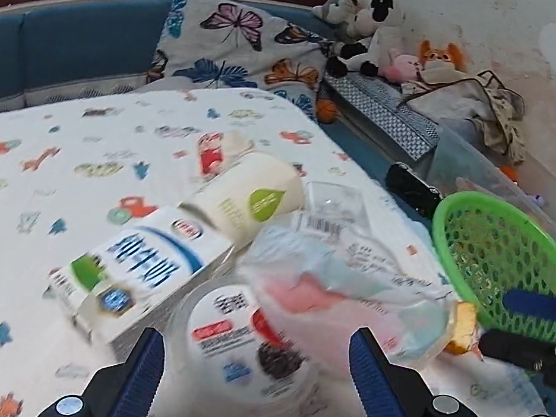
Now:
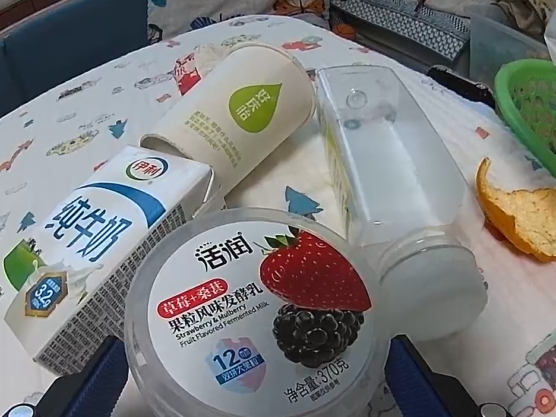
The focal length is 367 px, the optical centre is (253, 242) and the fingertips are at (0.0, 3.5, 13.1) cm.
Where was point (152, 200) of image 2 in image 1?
[193, 255]
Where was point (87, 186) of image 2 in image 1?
[139, 227]
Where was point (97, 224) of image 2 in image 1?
[151, 260]
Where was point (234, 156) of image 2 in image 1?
[245, 234]
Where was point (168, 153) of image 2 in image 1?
[202, 221]
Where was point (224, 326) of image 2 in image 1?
[230, 349]
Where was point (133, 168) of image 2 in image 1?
[177, 226]
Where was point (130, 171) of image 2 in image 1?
[174, 227]
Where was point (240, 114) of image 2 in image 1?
[254, 208]
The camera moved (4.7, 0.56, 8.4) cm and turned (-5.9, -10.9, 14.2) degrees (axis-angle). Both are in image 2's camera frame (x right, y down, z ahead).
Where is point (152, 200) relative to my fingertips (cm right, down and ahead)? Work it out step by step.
Match in image 1: (193, 255)
Lens distortion: small
Without the rotation = (193, 255) rotated by (5.9, 10.9, -14.2) degrees = (263, 223)
Parallax in x = 263 - 152 = 111 px
Pixels from centre = 263 - 253 = 10 px
Depth = (focal length * move right - pixels from centre * move ahead) / parallax = (367 * 4.7 - 10 * 8.4) / 111 = (1724.9 - 84) / 111 = 1640.9 / 111 = 14.8 cm
Right of the camera = (x - centre x) * depth / focal length = (152 - 253) * 14.8 / 367 = -4.1 cm
Down from the camera = (y - centre y) * depth / focal length = (200 - 242) * 14.8 / 367 = -1.7 cm
From the fingertips = (right, down, depth) - fingertips = (-4.1, -1.7, 14.8) - (0.0, 3.5, 13.1) = (-4.1, -5.2, 1.7) cm
Between the fingers? no
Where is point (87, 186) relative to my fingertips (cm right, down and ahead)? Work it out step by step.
Match in image 1: (139, 227)
Lens distortion: too large to triangulate
Depth ~ 16.1 cm
Right of the camera ~ -8.0 cm
Down from the camera ~ -2.6 cm
From the fingertips = (right, down, depth) - fingertips = (-8.0, -2.6, 16.1) - (0.0, 3.5, 13.1) = (-8.0, -6.1, 3.0) cm
Between the fingers? no
